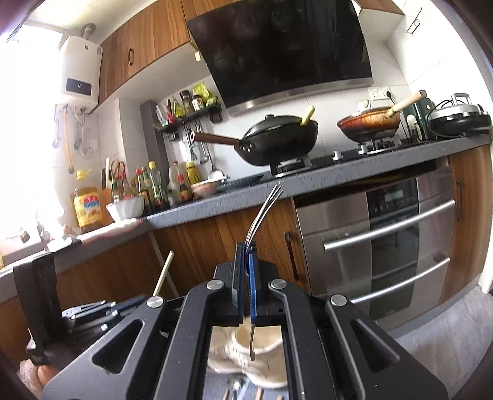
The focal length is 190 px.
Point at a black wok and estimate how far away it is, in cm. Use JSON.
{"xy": [277, 138], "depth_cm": 61.1}
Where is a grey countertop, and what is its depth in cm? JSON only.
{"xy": [339, 172], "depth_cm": 41.3}
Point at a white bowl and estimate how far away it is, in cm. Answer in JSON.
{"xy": [125, 208], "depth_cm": 66.4}
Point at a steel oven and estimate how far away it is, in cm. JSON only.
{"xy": [384, 239], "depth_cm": 43.2}
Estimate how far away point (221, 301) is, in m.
0.07
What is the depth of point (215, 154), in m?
1.09
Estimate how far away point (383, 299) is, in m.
0.45
